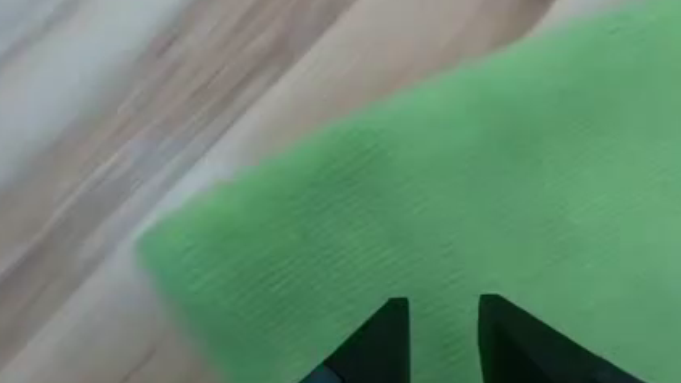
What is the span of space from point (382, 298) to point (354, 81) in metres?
0.058

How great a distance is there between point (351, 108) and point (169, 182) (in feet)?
0.161

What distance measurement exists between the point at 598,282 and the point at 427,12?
3.48 inches

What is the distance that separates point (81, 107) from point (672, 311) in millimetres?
159

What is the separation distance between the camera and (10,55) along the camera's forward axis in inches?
5.31

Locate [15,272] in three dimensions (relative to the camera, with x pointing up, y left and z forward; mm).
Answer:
(-18, 72, 122)

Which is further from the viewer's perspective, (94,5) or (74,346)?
(94,5)

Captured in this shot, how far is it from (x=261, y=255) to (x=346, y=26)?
67 millimetres

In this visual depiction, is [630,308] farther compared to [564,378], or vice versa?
[630,308]

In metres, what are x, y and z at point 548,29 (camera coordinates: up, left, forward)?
(0.048, -0.062, 0.153)

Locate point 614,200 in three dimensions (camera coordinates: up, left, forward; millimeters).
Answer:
(-2, -74, 134)

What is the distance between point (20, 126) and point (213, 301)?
0.061 m

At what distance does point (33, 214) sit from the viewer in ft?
0.412

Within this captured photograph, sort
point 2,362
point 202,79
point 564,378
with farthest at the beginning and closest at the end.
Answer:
point 202,79 → point 2,362 → point 564,378

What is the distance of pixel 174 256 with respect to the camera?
12.6 cm

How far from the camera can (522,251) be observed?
130 mm

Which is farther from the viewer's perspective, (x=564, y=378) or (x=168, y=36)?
(x=168, y=36)

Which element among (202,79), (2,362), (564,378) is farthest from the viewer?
(202,79)

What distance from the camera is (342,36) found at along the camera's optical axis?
0.477ft

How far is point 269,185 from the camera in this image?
0.132m

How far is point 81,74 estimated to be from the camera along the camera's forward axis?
135 millimetres

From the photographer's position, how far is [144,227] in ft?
0.416

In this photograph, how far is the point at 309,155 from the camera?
0.134 meters
